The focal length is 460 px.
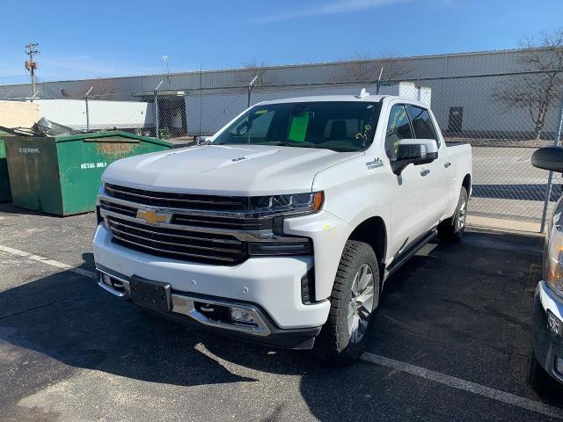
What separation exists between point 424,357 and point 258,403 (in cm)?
133

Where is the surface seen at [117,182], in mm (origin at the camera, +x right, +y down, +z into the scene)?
(-1143, -199, 3213)

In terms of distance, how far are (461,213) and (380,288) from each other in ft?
10.6

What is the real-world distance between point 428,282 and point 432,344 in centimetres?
144

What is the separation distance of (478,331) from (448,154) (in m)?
2.23

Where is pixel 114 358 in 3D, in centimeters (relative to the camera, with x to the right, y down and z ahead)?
(-123, 108, 339)

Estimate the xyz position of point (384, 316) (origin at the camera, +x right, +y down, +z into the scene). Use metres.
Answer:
(0.92, 0.94, 4.12)

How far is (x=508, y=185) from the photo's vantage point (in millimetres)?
12359

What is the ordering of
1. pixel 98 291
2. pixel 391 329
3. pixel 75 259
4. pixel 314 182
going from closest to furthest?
pixel 314 182 → pixel 391 329 → pixel 98 291 → pixel 75 259

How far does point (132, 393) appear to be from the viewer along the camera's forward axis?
2.96m

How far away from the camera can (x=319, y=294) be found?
272 centimetres

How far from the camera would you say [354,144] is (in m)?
3.68

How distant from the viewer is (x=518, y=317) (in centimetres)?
410

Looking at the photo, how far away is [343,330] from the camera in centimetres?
299

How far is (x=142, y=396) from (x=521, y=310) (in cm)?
337

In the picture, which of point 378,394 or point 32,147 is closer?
point 378,394

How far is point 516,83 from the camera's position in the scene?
3014cm

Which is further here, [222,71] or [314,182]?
[222,71]

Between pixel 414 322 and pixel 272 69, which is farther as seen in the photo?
pixel 272 69

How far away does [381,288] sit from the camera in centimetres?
371

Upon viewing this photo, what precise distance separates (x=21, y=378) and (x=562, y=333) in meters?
3.32

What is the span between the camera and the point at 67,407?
2.83 meters

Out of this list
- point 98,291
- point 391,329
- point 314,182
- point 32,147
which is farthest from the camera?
point 32,147
